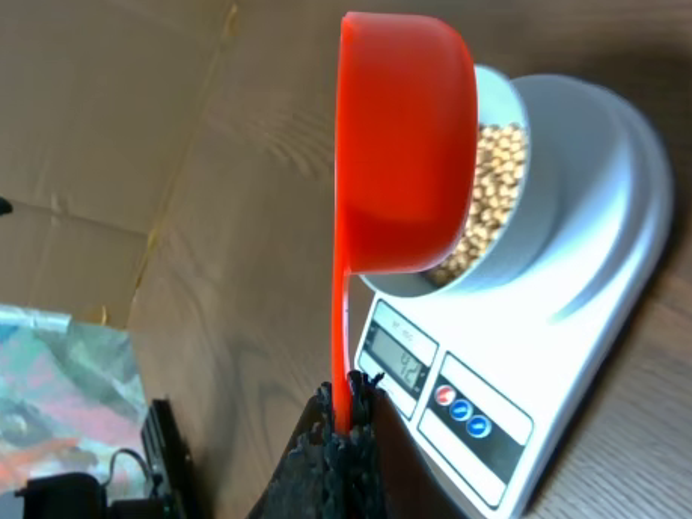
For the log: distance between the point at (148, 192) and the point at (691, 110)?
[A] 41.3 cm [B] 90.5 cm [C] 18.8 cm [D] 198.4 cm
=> [B]
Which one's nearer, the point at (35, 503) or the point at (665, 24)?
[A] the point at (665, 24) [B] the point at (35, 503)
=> [A]
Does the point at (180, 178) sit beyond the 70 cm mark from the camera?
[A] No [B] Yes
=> [B]
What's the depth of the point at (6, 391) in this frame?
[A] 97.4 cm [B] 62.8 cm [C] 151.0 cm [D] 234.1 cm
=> [A]
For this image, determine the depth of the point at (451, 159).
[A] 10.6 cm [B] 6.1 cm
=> [A]
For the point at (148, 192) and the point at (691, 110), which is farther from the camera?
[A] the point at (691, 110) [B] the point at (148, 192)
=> [B]
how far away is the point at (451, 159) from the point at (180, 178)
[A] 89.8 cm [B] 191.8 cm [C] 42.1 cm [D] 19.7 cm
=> [A]
